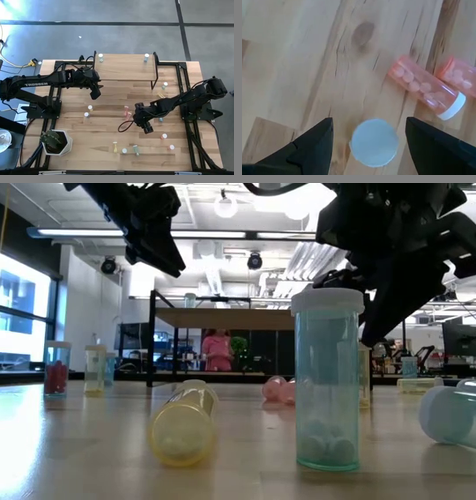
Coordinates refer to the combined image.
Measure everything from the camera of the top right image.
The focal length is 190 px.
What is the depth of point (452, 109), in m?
0.15
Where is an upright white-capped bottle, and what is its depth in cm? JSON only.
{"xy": [374, 141], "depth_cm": 10.6}
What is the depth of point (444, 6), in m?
0.19
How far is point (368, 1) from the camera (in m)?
0.18
